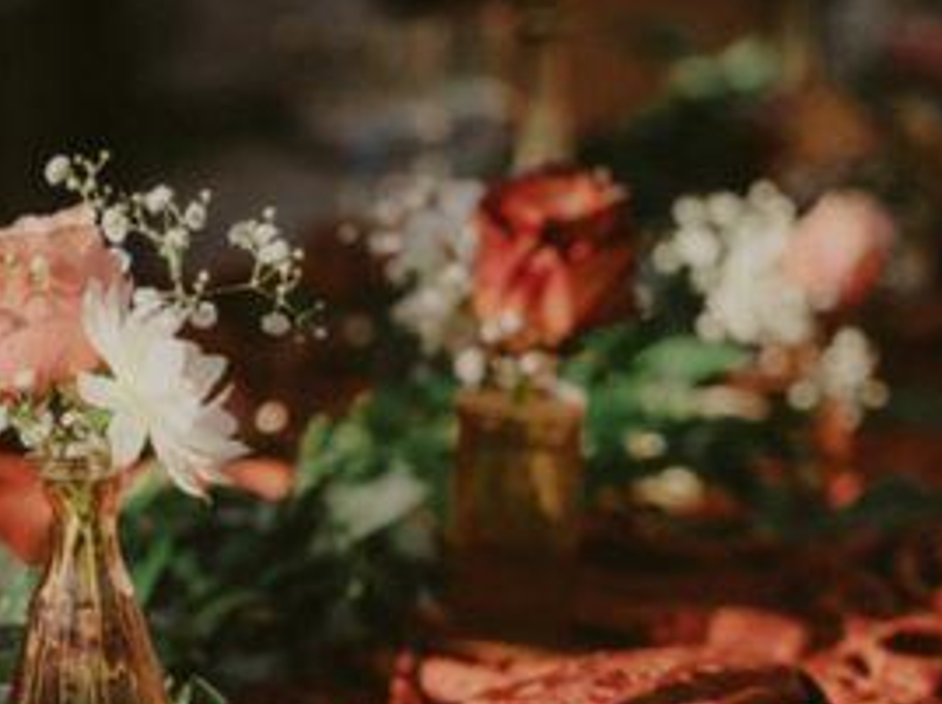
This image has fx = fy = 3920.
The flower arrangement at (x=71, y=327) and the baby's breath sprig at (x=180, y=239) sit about 0.07 m from each other.
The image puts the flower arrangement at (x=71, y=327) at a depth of 1.29 m.
